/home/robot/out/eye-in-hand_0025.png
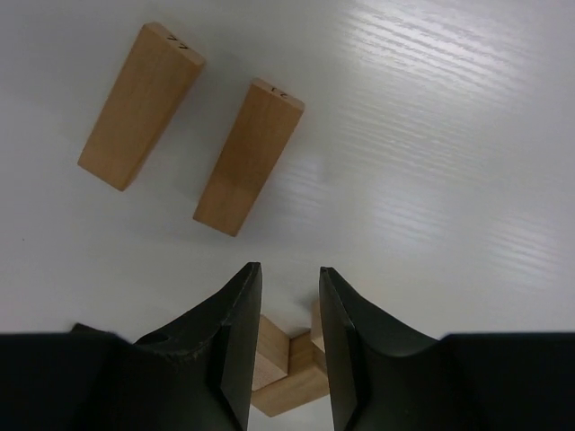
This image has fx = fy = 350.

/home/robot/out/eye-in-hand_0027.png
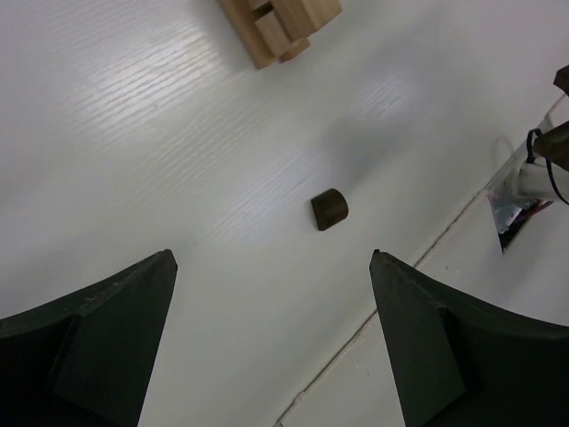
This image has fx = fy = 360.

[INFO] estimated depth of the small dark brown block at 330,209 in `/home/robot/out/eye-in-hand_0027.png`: 0.348 m.
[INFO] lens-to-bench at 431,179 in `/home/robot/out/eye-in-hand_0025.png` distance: 0.176 m.
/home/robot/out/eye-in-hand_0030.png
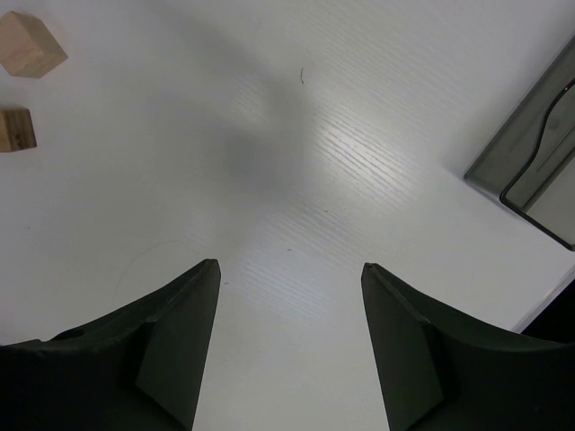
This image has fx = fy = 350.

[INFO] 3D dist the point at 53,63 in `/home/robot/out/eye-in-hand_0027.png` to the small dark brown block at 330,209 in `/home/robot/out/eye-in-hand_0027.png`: 0.242 m.
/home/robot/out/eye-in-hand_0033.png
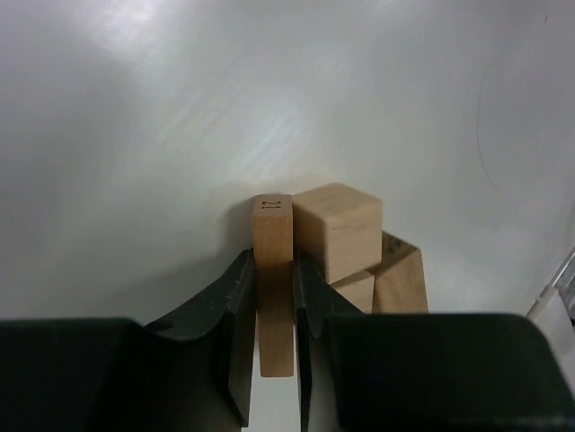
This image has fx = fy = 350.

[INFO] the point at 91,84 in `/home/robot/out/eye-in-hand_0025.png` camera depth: 0.158 m.
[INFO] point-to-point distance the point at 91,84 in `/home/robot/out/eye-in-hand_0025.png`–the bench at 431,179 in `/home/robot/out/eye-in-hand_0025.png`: 0.166 m.
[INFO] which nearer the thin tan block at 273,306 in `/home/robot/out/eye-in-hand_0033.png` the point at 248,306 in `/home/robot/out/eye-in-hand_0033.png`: The point at 248,306 in `/home/robot/out/eye-in-hand_0033.png`.
